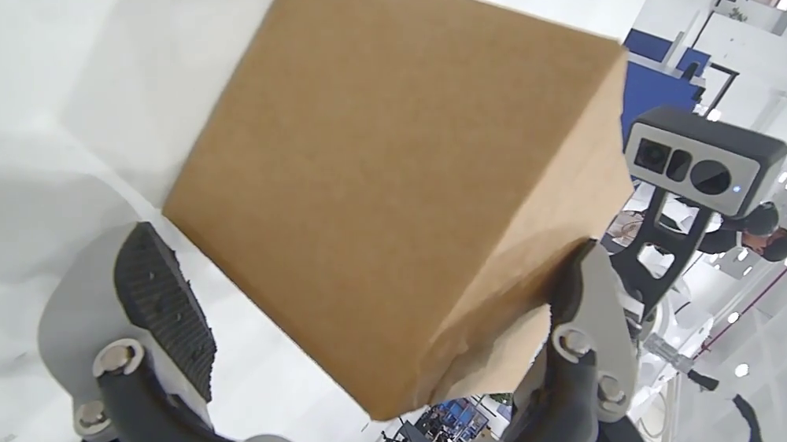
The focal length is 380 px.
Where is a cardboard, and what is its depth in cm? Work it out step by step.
Position in the image: (403, 155)
Endpoints: (308, 353), (501, 8)
Apparent size = √((501 - 308)² + (353 - 8)²) = 395 px
Physical size ≈ 8.3 cm
Distance from the camera = focal length × physical size / apparent size = 380 × 8.3 / 395 = 8.0 cm
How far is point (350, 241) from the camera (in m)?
0.080
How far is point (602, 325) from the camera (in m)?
0.089
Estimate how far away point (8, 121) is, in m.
0.067
